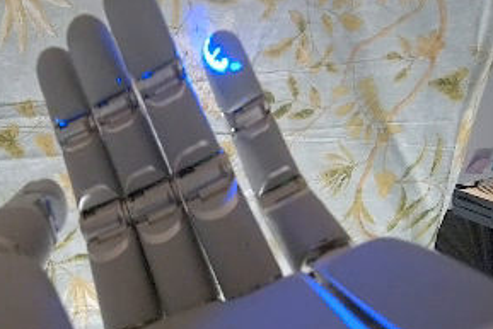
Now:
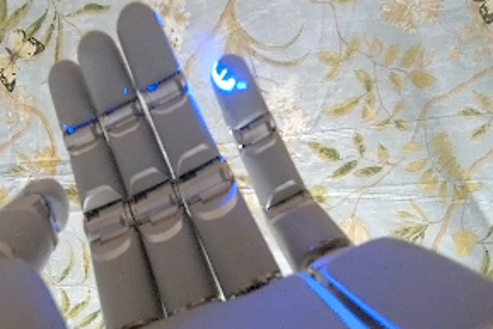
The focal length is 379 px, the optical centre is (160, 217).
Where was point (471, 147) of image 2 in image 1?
[394, 90]
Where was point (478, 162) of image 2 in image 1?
[399, 105]
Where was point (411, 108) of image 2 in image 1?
[341, 50]
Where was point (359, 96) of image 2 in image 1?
[293, 37]
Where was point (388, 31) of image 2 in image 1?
out of view
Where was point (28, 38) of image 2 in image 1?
out of view
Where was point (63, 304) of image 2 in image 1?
hidden
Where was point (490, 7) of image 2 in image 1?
out of view
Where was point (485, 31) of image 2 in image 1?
out of view
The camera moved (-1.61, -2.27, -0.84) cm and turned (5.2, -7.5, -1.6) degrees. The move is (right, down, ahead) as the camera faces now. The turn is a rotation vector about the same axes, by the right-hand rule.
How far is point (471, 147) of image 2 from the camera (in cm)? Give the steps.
In image 1: (394, 90)
Lens distortion: small, but non-square pixels can throw off triangulation
Estimated depth ≈ 56.0 cm
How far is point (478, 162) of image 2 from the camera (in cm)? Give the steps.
In image 1: (399, 105)
Lens distortion: small, but non-square pixels can throw off triangulation
Estimated depth ≈ 56.4 cm
